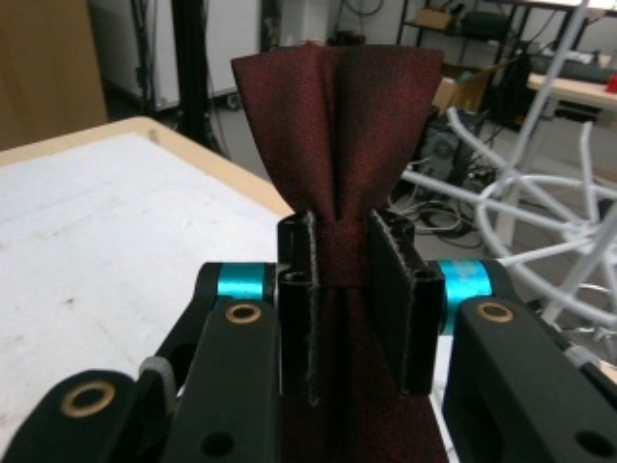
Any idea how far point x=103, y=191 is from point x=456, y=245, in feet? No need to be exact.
approximately 5 ft
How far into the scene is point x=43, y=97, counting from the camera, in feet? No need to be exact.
approximately 6 ft
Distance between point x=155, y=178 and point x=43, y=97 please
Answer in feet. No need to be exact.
approximately 5 ft
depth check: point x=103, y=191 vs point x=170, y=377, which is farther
point x=103, y=191
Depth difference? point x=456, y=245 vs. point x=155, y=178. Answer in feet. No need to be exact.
approximately 4 ft
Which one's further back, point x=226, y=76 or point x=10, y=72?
point x=226, y=76
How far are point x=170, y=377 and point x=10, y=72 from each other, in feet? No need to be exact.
approximately 7 ft
